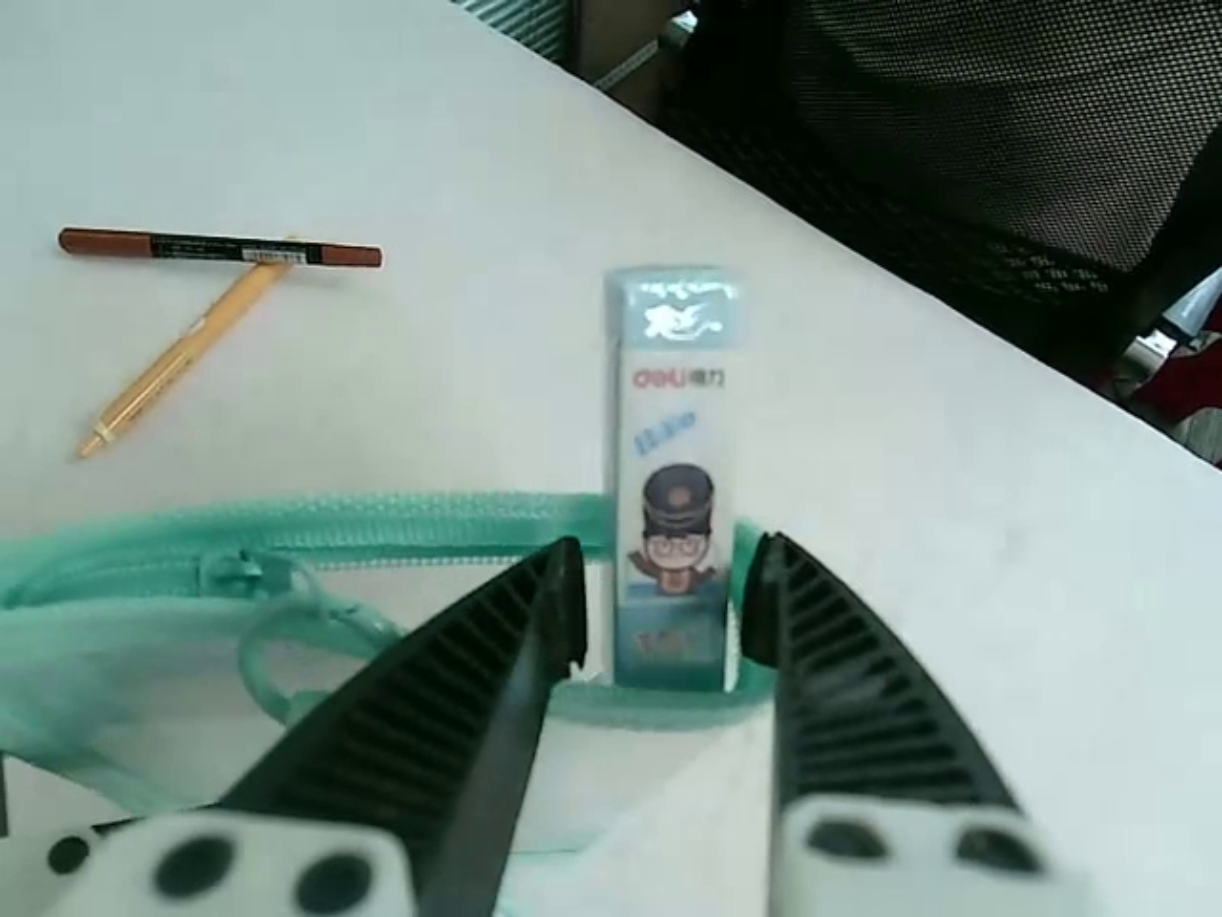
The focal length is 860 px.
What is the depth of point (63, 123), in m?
0.383
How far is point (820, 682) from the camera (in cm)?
10.3
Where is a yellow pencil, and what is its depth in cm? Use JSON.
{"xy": [256, 281], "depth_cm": 35.9}
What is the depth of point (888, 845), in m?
0.078
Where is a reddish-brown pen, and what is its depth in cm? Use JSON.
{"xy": [117, 243], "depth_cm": 35.3}
